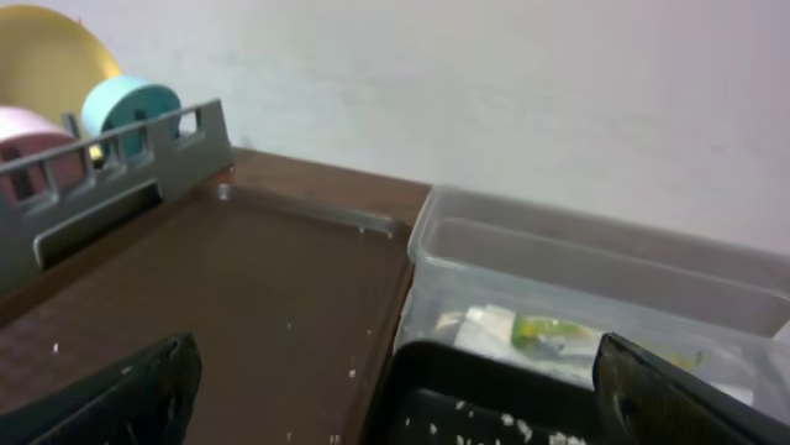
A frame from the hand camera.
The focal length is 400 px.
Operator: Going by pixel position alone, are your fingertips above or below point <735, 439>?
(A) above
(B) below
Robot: A
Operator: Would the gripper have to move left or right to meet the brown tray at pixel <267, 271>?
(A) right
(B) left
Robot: B
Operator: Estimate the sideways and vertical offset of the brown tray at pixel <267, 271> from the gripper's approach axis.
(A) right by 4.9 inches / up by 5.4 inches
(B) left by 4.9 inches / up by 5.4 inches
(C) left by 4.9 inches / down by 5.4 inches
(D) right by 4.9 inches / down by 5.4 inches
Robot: C
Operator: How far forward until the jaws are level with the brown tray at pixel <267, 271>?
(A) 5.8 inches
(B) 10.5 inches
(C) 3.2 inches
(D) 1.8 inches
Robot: B
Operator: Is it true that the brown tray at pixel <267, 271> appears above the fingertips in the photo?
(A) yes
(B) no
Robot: A
